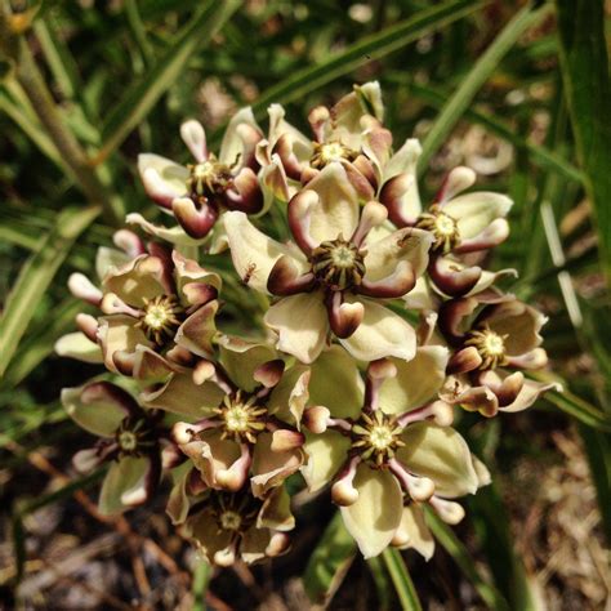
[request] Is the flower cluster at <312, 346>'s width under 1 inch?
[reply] no
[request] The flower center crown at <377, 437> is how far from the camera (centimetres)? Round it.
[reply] approximately 15 centimetres
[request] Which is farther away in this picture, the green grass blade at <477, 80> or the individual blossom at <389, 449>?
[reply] the green grass blade
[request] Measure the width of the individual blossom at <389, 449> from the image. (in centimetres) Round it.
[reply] approximately 2 centimetres
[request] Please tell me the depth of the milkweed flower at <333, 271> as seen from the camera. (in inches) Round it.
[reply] approximately 6 inches
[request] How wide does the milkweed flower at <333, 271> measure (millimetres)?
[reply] approximately 26 millimetres
